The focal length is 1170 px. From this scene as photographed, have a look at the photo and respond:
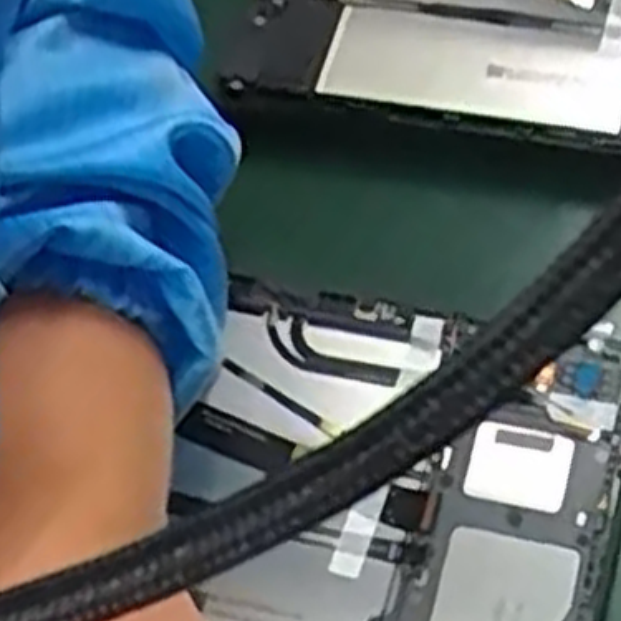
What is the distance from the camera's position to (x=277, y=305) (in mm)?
413

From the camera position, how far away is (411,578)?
0.356m

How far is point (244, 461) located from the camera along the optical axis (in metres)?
0.389

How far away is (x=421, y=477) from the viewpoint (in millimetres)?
372

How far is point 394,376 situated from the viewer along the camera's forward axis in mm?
392

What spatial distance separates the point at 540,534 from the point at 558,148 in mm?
178

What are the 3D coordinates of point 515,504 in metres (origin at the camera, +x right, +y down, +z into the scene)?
(0.065, 0.062, 0.367)

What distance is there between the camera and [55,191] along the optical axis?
29.3 cm

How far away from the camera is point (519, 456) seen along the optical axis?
1.222ft

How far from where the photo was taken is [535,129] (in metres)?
0.468

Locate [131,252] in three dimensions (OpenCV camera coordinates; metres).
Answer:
(-0.043, -0.014, 0.292)

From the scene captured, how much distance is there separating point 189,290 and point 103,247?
27 mm

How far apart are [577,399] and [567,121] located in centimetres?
14.0

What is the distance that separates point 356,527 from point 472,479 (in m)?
0.041

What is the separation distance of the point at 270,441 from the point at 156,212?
104mm

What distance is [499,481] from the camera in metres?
0.372

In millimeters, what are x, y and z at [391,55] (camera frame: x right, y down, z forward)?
(34, -106, 496)
